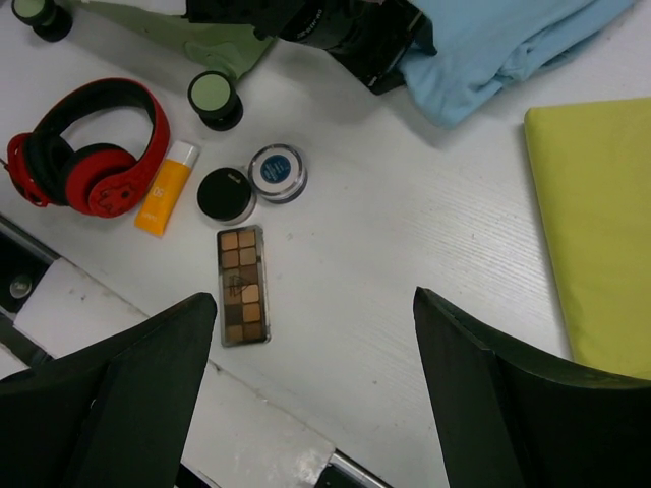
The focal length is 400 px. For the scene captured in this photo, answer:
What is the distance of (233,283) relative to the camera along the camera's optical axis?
0.443m

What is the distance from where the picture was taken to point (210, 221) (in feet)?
1.549

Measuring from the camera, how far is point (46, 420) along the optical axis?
0.062m

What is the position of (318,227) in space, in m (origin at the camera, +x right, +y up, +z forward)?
(-0.010, 0.022, 0.446)

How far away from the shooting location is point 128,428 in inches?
3.38

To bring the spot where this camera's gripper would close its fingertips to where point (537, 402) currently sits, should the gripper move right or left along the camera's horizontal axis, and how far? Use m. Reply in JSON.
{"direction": "right", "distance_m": 0.038}

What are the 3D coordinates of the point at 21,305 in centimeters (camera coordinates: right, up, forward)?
(-37.6, -7.2, 48.9)

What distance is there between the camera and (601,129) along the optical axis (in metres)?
0.389

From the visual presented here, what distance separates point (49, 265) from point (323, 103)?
0.395 meters

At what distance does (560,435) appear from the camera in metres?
0.056

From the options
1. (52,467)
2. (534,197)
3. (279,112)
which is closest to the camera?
(52,467)

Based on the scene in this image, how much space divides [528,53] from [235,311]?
395 millimetres

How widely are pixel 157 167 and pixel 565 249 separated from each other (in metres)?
0.448

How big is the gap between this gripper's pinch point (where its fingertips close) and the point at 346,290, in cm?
27.7

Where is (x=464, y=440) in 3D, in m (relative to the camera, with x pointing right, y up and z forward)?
(0.033, -0.047, 0.097)

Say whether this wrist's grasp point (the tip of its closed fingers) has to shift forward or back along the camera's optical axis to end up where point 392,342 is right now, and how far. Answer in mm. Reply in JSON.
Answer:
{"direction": "forward", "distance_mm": 254}

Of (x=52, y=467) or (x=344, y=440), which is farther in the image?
(x=344, y=440)

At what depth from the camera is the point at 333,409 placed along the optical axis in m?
0.398

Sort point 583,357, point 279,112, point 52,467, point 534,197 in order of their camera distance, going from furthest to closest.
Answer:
point 279,112
point 534,197
point 583,357
point 52,467

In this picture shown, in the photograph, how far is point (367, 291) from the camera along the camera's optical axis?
420 mm

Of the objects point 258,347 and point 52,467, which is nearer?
point 52,467

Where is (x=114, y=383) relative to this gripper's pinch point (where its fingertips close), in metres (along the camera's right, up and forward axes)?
(-0.038, -0.008, -0.069)

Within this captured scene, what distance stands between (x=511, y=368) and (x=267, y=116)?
468 millimetres

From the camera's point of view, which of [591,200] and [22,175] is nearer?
[591,200]

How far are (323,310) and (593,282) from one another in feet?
0.836

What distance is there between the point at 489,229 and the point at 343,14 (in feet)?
0.808

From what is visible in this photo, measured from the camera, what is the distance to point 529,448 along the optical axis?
0.213 feet
